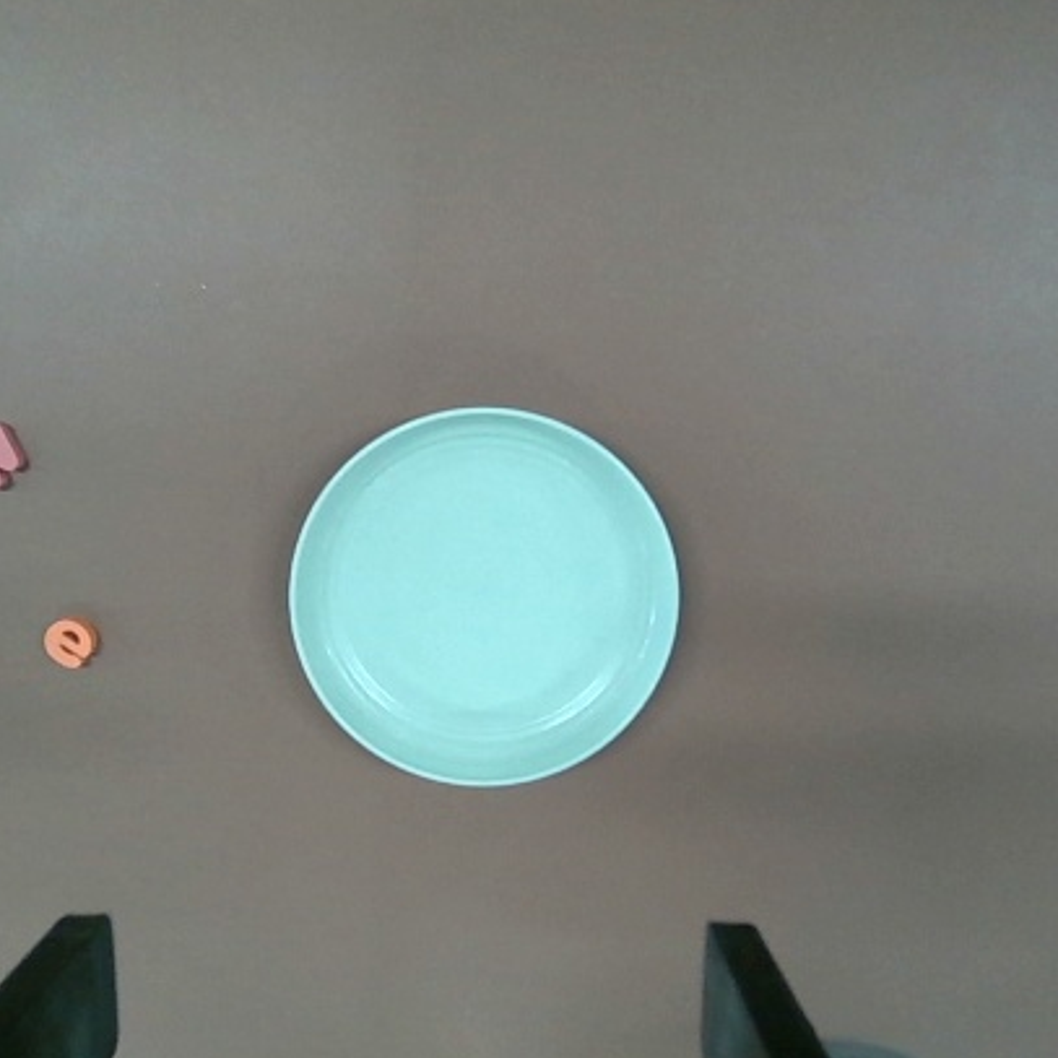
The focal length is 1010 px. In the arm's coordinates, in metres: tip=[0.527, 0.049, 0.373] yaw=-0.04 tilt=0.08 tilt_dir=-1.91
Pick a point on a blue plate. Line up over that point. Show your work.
Blue plate: pixel (487, 580)
Where the gripper would land: (473, 559)
Offset right in the picture ≈ 0.007 m
Offset up in the picture ≈ -0.012 m
Picture right, in the arm's axes = (cos(yaw), sin(yaw)) = (cos(-0.04), sin(-0.04)) = (0.999, -0.040)
Picture up, in the arm's axes = (-sin(yaw), cos(yaw)) = (0.040, 0.999)
Move = offset right · picture right + offset up · picture up = 0.007 · (0.999, -0.040) + (-0.012) · (0.040, 0.999) = (0.007, -0.012) m
Goal = tip + move = (0.527, 0.049) + (0.007, -0.012) = (0.534, 0.037) m
Distance to move = √(0.007² + (-0.012)²) = 0.014 m
Lined up to begin with (within 0.02 m)? 0.014 < 0.02, so yes
